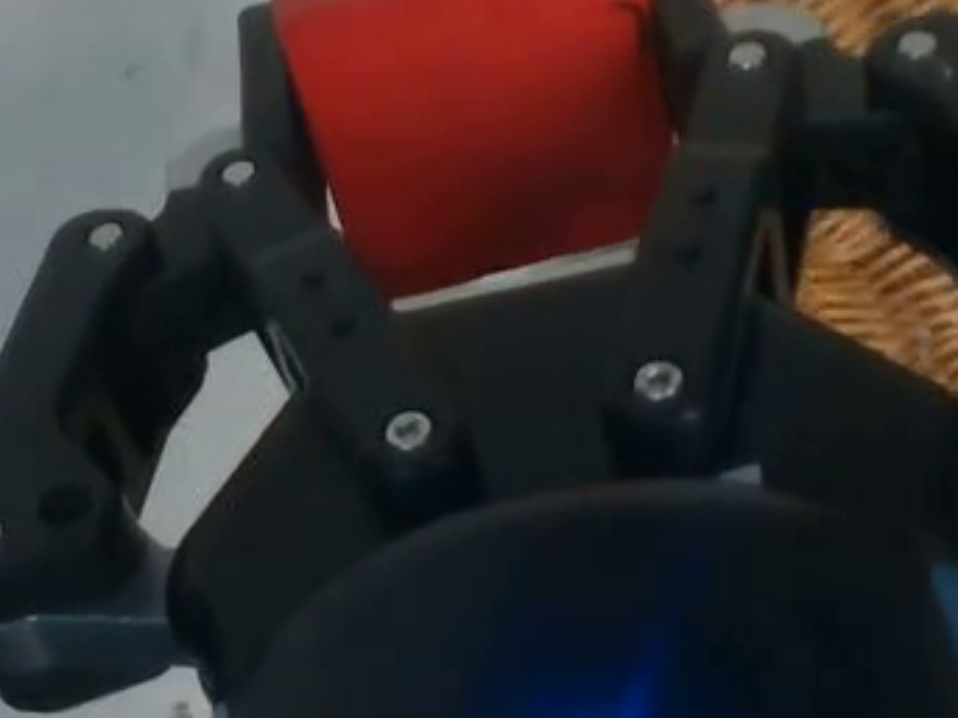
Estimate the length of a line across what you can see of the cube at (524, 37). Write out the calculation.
True span ≈ 4.2 cm
Endpoints: (299, 97), (653, 4)
Span in pixels = √((653 − 299)² + (97 − 4)²) = 366 px
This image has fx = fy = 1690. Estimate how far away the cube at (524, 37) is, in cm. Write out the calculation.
Distance = focal length × true span / span in pixels = 1690 × 4.2 / 366 = 19.4 cm
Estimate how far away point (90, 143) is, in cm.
41.5
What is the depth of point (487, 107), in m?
0.20
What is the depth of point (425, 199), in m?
0.21
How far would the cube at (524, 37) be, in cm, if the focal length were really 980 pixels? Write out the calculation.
Distance = focal length × true span / span in pixels = 980 × 4.2 / 366 = 11.2 cm
